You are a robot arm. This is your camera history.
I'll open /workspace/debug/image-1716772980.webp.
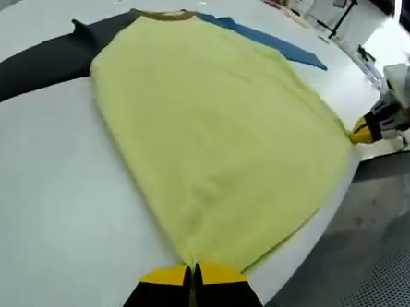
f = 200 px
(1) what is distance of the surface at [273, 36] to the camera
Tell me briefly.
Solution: Somewhere near 17.8 in.
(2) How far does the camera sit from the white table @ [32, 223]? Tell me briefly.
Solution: It's about 3.6 in away.
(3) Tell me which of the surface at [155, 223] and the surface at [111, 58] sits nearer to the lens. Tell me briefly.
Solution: The surface at [155, 223] is the nearer one.
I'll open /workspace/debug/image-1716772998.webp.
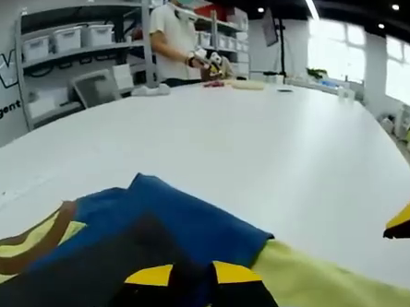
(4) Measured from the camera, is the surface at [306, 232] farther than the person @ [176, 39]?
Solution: no
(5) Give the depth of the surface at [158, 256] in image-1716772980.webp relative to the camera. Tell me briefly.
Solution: 4.5 in, roughly.
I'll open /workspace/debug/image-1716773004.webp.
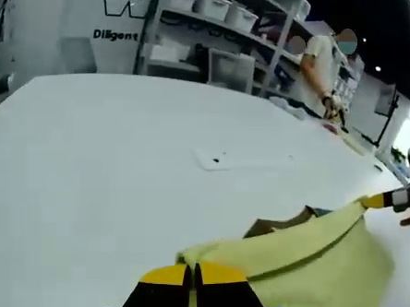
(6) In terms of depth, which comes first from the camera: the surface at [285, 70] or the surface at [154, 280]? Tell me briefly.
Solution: It looks like the surface at [154, 280] is nearer.
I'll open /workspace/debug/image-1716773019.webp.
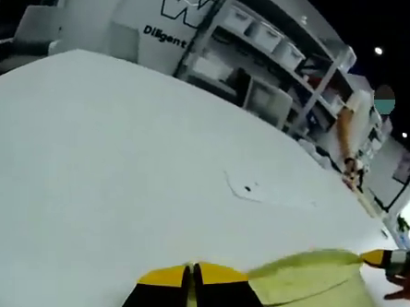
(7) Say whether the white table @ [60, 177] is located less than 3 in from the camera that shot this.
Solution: no
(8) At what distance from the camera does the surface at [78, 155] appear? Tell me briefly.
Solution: Approximately 6.5 in.
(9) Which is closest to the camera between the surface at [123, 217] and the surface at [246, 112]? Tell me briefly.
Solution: Should be the surface at [123, 217].
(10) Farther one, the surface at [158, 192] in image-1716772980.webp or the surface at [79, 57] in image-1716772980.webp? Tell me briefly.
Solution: That would be the surface at [79, 57] in image-1716772980.webp.
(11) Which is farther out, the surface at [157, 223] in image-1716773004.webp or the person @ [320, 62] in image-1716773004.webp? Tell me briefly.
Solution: The person @ [320, 62] in image-1716773004.webp is the farther one.
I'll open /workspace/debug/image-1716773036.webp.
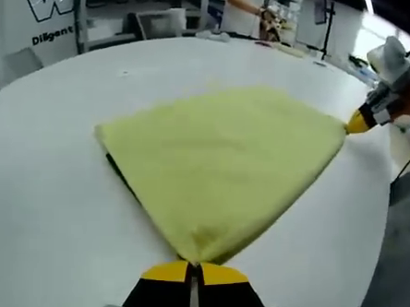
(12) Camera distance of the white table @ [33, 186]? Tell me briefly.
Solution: About 6.1 in.
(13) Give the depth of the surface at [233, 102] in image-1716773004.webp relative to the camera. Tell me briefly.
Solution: It's roughly 28.2 in from the lens.
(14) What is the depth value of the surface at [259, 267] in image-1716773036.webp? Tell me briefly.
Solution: It's 5.0 in away.
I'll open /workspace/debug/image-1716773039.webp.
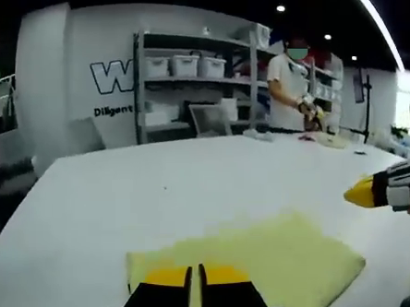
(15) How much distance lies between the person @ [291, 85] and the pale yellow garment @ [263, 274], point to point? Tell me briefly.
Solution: About 62.4 in.
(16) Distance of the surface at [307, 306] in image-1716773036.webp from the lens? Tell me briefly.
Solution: 3.9 in from the camera.
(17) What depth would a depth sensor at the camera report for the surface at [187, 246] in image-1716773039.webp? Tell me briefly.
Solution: 11.9 in from the camera.
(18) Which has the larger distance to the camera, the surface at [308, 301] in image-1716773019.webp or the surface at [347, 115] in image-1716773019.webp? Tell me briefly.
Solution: The surface at [347, 115] in image-1716773019.webp, I'd say.
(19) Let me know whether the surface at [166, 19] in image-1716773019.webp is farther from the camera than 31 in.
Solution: yes
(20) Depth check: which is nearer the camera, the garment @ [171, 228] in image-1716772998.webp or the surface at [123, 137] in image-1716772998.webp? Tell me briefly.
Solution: It looks like the garment @ [171, 228] in image-1716772998.webp is nearer.
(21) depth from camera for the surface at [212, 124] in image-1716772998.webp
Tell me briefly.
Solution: The depth is 16.5 in.
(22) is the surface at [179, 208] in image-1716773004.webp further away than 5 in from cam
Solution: yes
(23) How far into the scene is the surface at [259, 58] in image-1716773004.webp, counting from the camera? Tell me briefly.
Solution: Close to 106.1 in.
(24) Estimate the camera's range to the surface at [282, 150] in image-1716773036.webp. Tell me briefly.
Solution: Around 8.9 in.
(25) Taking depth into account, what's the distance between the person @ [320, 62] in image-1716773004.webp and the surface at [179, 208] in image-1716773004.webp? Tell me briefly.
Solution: About 58.1 in apart.
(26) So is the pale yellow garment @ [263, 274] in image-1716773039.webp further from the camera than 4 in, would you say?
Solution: yes
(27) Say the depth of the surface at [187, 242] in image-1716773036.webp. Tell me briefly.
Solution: That's 5.0 in.
